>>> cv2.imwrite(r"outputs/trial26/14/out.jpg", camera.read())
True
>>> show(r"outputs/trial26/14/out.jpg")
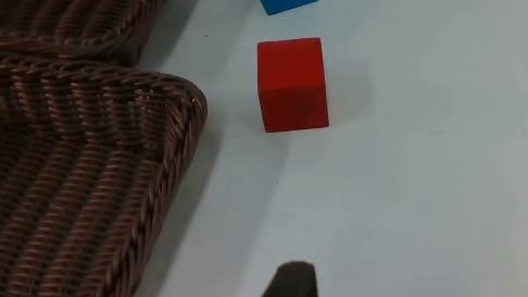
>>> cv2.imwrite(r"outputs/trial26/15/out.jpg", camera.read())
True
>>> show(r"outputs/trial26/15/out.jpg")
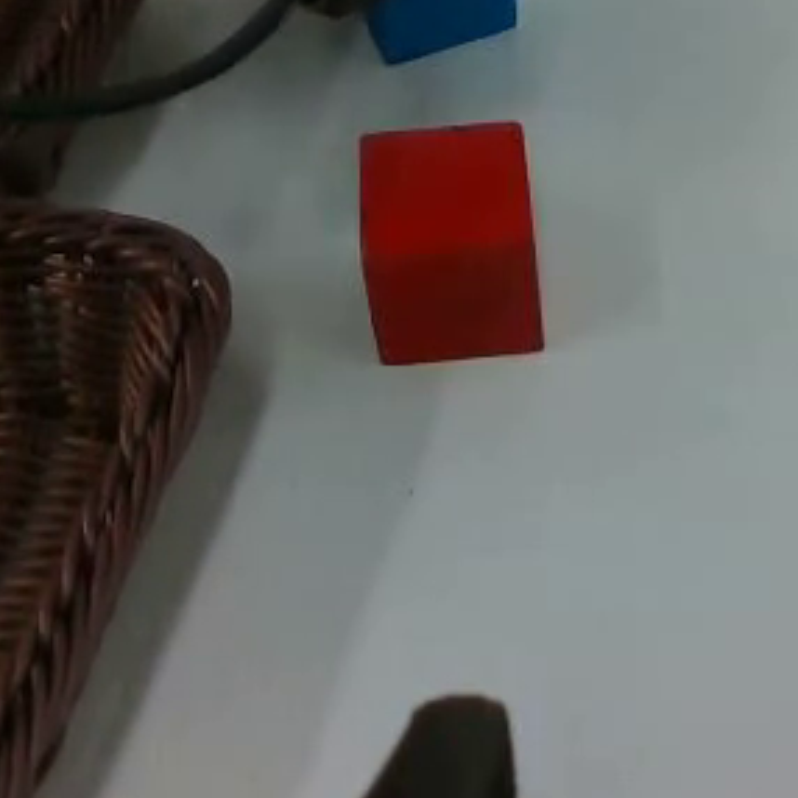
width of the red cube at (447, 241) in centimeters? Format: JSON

{"result_cm": 4.8}

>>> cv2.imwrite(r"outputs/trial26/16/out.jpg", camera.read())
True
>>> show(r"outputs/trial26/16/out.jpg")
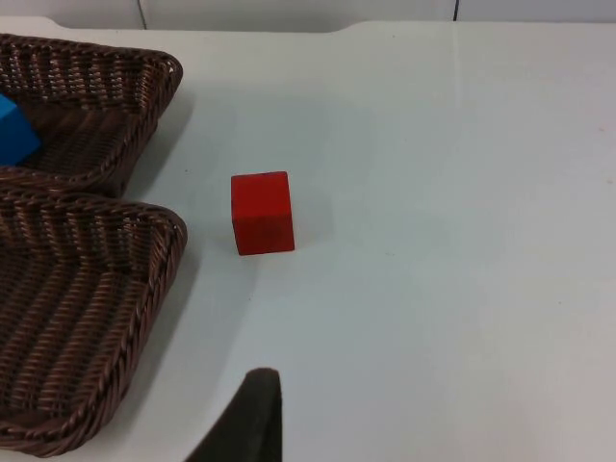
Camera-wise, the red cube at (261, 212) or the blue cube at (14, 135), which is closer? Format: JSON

{"result": "red cube"}

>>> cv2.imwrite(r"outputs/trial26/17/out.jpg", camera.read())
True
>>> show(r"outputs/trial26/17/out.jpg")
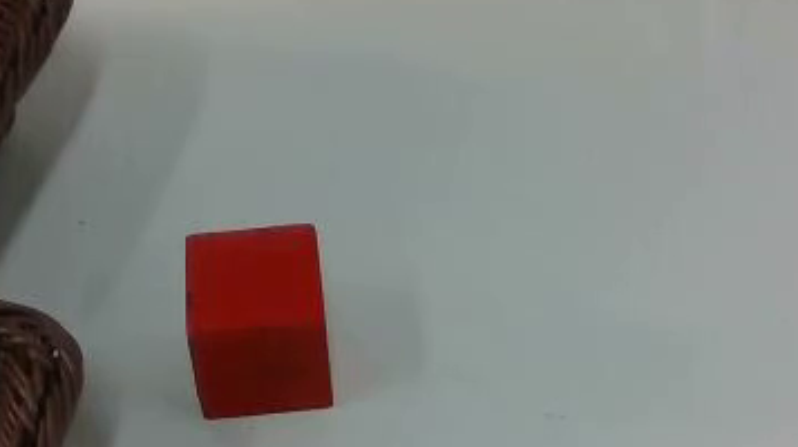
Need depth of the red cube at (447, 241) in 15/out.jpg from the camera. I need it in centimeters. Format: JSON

{"result_cm": 46.2}

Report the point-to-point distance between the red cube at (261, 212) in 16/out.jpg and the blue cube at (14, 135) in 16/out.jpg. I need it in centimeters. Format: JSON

{"result_cm": 26.0}

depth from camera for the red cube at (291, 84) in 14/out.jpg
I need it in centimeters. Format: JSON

{"result_cm": 46.3}

